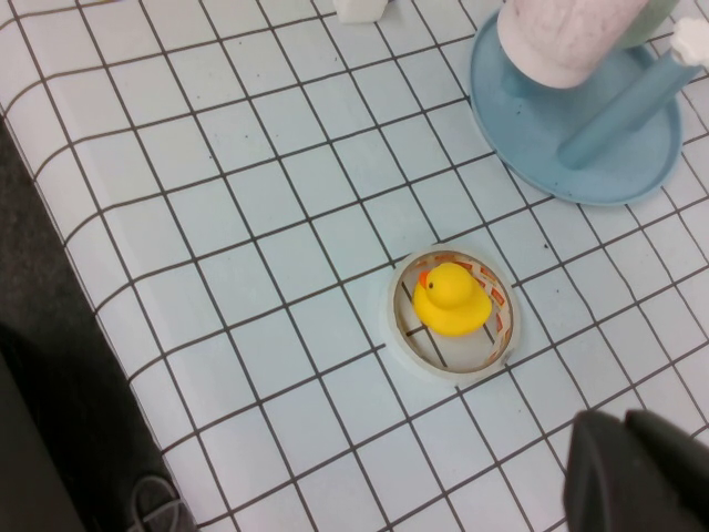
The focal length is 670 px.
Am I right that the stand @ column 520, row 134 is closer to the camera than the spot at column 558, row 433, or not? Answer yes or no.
no
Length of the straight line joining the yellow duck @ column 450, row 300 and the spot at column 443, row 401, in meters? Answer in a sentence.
The yellow duck @ column 450, row 300 and the spot at column 443, row 401 are 0.066m apart.
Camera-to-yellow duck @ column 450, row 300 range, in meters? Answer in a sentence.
The distance between the camera and the yellow duck @ column 450, row 300 comes out to 0.410m.
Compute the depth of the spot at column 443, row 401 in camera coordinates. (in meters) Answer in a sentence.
The spot at column 443, row 401 is at a depth of 0.425m.
